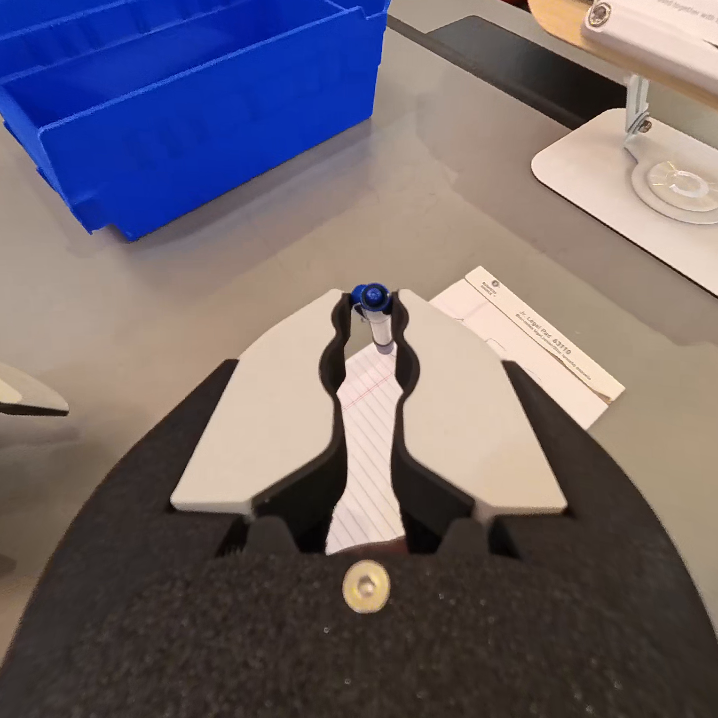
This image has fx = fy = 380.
camera depth of the spot at pixel (8, 210)	13 inches.
the spot at pixel (17, 435)–the spot at pixel (9, 277) distance	5 inches.
nearest pick (the spot at pixel (189, 411), the spot at pixel (635, 91))	The spot at pixel (189, 411).
the spot at pixel (387, 334) depth (from camera)	6 inches.
the spot at pixel (17, 435) depth estimate	9 inches.
the spot at pixel (524, 208) depth (from camera)	12 inches.
the spot at pixel (9, 277) depth from viewpoint	11 inches.
